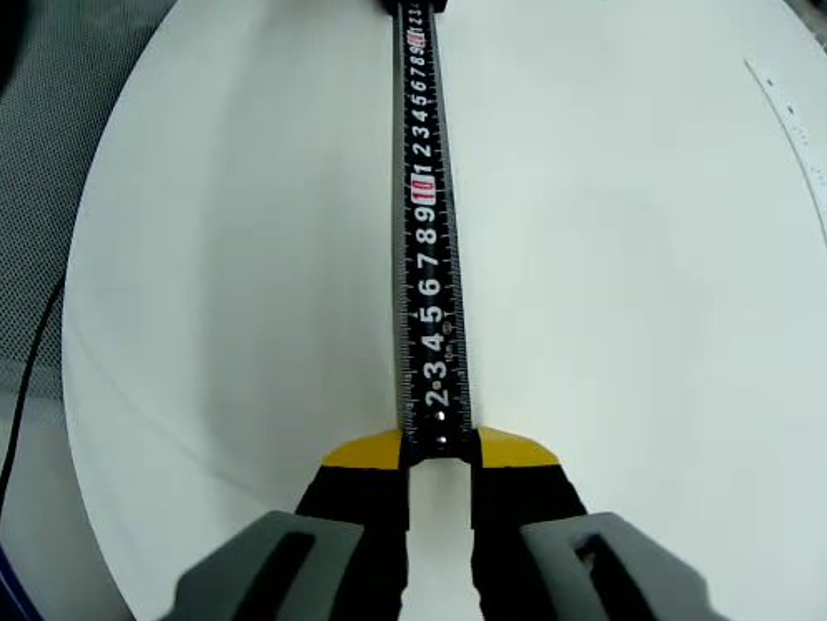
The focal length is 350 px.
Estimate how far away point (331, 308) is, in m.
0.137
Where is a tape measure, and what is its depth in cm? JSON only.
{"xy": [431, 342], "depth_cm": 12.4}
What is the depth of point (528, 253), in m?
0.145
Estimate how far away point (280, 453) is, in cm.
12.1
